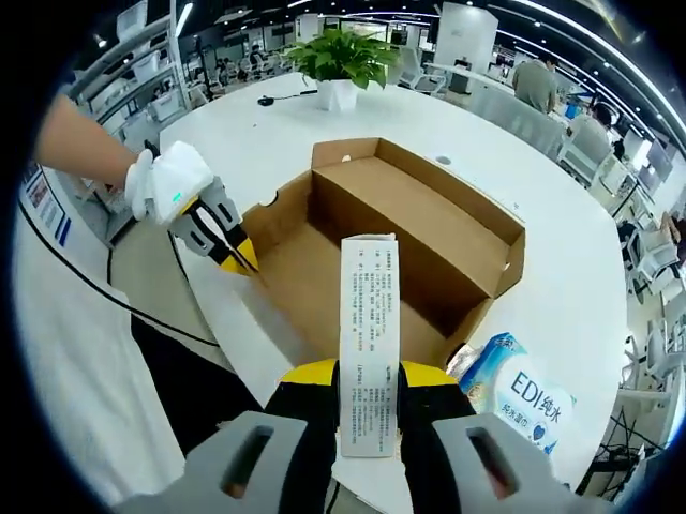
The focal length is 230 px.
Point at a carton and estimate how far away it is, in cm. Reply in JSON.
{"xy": [368, 360], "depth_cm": 9.6}
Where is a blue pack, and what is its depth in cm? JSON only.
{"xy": [517, 398], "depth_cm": 12.3}
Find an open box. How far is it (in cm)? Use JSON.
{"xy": [428, 230], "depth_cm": 25.9}
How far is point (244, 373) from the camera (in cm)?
24.1
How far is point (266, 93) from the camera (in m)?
0.908
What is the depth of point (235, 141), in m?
0.565
